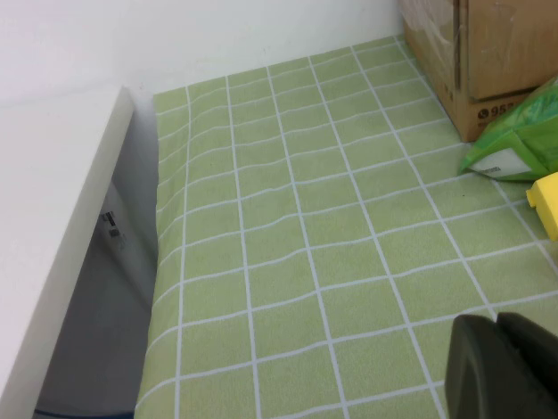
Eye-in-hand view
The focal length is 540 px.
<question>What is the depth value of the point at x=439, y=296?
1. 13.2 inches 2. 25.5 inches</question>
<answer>1</answer>
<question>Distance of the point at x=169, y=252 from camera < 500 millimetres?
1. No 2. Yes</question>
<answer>2</answer>
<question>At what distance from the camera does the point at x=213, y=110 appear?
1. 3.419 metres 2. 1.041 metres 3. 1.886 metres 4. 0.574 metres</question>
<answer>4</answer>
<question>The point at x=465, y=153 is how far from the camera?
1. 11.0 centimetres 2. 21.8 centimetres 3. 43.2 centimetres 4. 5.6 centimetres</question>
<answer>3</answer>
